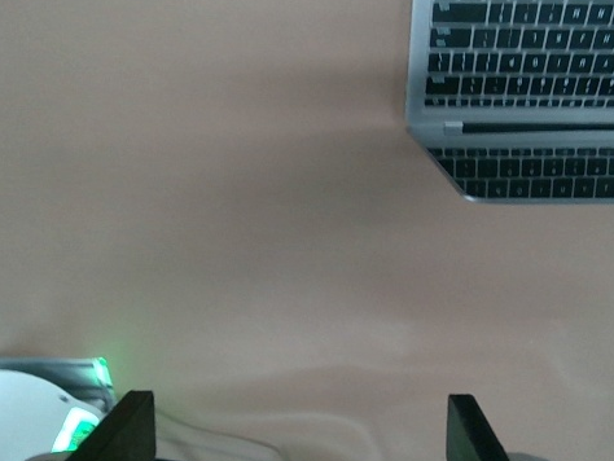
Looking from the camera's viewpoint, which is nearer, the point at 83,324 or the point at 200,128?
the point at 200,128

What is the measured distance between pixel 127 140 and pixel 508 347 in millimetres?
441

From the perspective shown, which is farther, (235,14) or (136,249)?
(136,249)

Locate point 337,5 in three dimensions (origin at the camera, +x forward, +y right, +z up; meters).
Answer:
(0.369, 0.023, 0.168)

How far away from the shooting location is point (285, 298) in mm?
515

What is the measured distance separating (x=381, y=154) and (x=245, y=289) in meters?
0.195

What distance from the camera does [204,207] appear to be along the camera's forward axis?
0.464 m

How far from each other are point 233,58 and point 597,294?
1.391 feet

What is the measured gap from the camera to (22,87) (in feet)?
1.348

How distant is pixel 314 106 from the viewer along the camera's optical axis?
410 millimetres

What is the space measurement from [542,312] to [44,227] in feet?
1.646

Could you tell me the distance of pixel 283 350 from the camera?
55.4cm

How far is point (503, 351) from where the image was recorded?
1.793ft

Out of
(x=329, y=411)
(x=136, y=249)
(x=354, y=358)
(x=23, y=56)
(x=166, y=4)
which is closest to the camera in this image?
(x=166, y=4)

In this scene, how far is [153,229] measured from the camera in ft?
1.570

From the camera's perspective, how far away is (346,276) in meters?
0.499

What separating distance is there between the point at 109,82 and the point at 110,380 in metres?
0.347

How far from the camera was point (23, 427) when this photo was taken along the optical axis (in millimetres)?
549

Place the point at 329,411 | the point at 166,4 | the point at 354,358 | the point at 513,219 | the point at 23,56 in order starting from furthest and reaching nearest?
the point at 329,411
the point at 354,358
the point at 513,219
the point at 23,56
the point at 166,4

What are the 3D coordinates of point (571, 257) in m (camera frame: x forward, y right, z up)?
(0.479, 0.260, -0.026)

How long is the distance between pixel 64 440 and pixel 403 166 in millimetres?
468

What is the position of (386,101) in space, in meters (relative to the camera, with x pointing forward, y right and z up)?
(0.405, 0.065, 0.106)
